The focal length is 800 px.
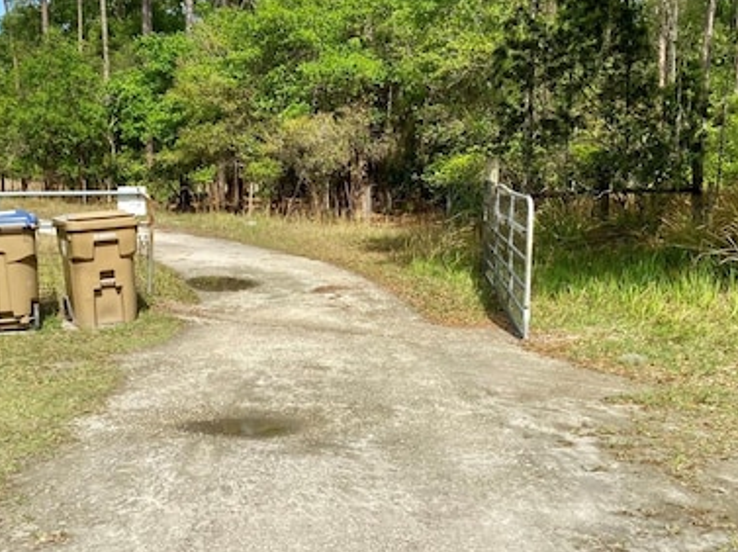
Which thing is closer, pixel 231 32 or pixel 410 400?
pixel 410 400

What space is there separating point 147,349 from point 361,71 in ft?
42.7

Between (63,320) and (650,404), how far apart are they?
586 cm

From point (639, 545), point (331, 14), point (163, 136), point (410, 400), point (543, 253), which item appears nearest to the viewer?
point (639, 545)

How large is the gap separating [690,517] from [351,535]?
1.75 metres

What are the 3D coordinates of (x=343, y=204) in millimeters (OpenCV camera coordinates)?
(-692, -1873, 21137)

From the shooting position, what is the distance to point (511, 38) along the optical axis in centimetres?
1369

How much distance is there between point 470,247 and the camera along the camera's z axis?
45.7 ft

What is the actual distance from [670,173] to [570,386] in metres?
7.49

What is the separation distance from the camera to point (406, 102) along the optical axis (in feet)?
65.8

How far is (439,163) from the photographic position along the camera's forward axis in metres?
16.8

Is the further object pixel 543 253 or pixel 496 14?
pixel 496 14

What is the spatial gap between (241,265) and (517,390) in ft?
25.5

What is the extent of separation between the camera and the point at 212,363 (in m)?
7.10

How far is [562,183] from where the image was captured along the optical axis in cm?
1366

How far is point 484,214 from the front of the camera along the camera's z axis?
12373 mm

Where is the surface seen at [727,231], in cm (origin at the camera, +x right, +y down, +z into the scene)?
(450, -54, 1052)

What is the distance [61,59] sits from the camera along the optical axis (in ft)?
91.3

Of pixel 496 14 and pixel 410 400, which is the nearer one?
pixel 410 400

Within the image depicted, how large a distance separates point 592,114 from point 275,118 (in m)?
10.0

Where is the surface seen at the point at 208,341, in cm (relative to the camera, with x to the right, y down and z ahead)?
(-162, 66, 791)

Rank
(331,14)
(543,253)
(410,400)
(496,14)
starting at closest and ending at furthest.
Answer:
1. (410,400)
2. (543,253)
3. (496,14)
4. (331,14)

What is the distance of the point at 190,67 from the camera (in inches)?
912
